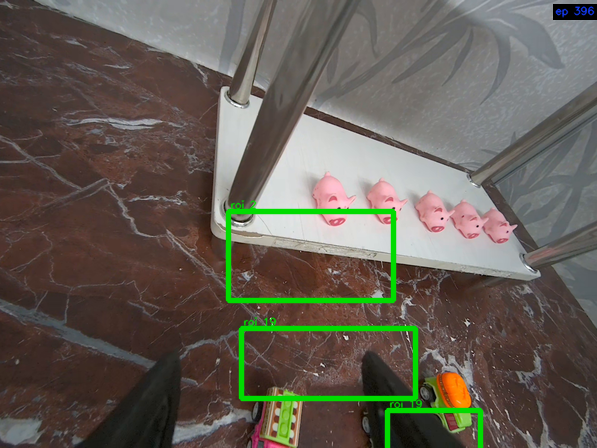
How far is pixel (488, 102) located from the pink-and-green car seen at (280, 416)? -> Approximately 74.7 cm.
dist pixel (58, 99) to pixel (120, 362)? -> Close to 28.1 cm.
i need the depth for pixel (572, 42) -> 54.8 cm or so.
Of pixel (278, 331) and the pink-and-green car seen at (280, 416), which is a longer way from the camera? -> It's pixel (278, 331).
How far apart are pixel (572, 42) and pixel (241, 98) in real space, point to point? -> roughly 68.3 cm
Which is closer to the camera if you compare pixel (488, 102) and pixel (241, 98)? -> Pretty sure it's pixel (241, 98).
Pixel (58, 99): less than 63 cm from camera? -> yes
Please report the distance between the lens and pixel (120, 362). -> Roughly 17.5 cm.
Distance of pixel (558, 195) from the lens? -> I'd estimate 69.8 cm.
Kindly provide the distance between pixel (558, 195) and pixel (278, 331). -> That's roughly 82.3 cm.
